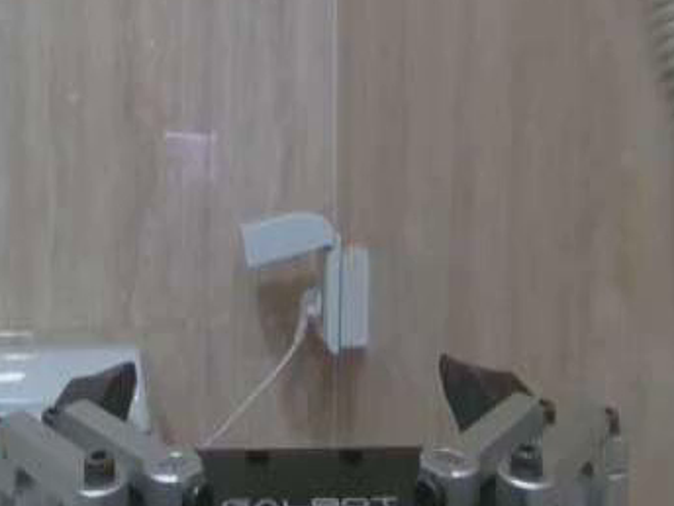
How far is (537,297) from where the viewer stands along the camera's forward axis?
16.37 inches

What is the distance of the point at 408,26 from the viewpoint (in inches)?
24.73

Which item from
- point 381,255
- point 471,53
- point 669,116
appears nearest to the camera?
point 669,116

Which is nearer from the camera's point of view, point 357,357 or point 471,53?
point 471,53

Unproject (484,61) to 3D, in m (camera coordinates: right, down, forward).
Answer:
(0.109, -0.106, 0.477)

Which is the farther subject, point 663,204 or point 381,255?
point 381,255

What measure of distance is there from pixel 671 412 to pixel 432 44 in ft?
1.102

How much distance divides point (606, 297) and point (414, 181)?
0.285 meters

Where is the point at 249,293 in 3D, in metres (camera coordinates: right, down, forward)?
(-0.111, 0.039, 0.799)

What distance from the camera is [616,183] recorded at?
0.341 m

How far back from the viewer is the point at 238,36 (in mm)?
820

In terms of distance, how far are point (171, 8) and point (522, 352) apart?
57.8 centimetres

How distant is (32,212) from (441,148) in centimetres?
50.3

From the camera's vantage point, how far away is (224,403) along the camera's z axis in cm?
78.3

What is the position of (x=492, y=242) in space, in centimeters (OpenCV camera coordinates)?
(11.1, -0.6, 47.2)

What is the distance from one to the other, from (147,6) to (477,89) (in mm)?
491

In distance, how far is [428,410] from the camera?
0.601 metres

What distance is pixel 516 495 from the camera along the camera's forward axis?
12.5 centimetres

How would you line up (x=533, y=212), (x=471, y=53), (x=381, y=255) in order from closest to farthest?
(x=533, y=212)
(x=471, y=53)
(x=381, y=255)

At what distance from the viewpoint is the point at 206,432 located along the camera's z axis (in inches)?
30.60

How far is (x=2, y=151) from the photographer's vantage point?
0.741 metres

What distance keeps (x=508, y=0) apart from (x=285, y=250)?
35.7cm
